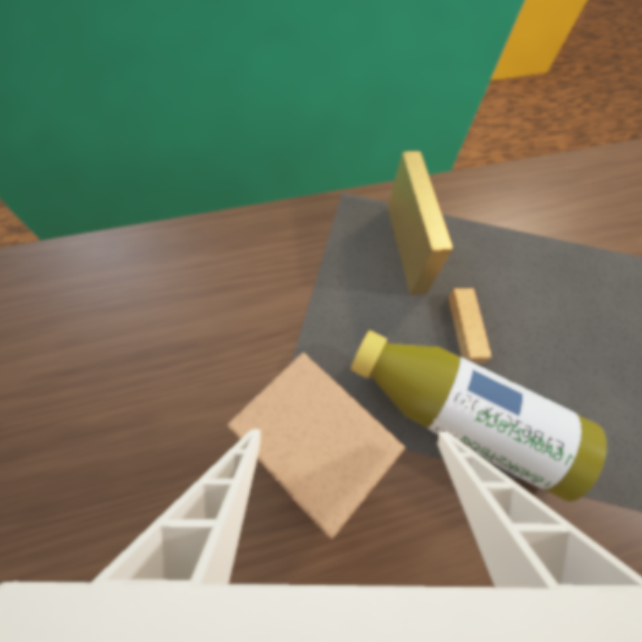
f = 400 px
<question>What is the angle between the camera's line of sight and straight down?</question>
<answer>25°</answer>
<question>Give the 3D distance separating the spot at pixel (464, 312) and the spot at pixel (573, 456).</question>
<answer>4.6 inches</answer>
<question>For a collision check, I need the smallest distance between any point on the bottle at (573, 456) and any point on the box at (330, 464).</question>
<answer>1.6 inches</answer>
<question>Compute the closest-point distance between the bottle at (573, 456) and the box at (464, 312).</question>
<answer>0.5 inches</answer>
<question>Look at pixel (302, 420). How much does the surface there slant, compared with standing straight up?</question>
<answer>90°</answer>
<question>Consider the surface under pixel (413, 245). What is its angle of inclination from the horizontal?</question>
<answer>90°</answer>
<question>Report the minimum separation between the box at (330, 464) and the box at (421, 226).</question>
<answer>5.1 inches</answer>
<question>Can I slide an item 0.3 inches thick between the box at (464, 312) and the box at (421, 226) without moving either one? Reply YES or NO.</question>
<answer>YES</answer>
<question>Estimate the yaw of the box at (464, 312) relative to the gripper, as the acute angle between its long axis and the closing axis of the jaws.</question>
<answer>86°</answer>
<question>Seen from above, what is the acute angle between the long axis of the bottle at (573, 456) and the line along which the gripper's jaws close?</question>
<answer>27°</answer>
